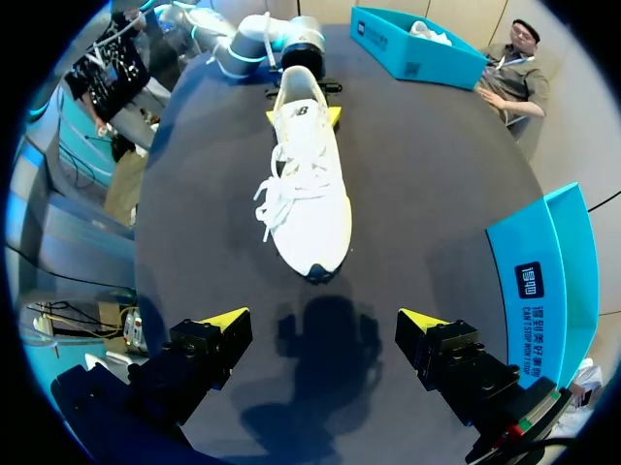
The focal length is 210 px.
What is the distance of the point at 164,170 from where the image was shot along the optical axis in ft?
1.03

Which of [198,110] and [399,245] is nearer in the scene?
[399,245]

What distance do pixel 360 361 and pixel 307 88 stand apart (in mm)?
391

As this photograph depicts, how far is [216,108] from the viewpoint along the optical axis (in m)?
0.35

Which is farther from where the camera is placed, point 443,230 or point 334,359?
point 443,230

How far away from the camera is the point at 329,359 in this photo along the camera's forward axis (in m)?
0.23

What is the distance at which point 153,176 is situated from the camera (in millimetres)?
313

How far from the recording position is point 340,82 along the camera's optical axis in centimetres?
36.5

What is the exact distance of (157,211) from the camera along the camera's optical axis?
291 mm

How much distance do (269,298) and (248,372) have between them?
11.7 centimetres

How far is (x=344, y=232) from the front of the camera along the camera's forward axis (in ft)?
0.73

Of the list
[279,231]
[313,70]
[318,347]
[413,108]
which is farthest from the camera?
[413,108]

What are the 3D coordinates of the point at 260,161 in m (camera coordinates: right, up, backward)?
(-0.105, 0.127, -0.309)

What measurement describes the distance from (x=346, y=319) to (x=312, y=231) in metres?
0.12

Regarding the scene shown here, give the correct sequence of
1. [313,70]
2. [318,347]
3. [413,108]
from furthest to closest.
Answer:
[413,108], [313,70], [318,347]

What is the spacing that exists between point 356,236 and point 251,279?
6.07 inches

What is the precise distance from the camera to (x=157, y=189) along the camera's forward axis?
30.4 centimetres

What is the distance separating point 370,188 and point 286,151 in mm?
140

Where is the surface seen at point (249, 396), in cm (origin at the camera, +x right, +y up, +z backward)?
(-10.9, -23.2, -21.7)

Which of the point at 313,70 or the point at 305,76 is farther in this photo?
the point at 313,70

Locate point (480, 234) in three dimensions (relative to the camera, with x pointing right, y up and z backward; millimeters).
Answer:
(265, 6, -273)

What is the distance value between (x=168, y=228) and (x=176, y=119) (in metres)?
0.32

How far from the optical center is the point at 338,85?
11.16 inches
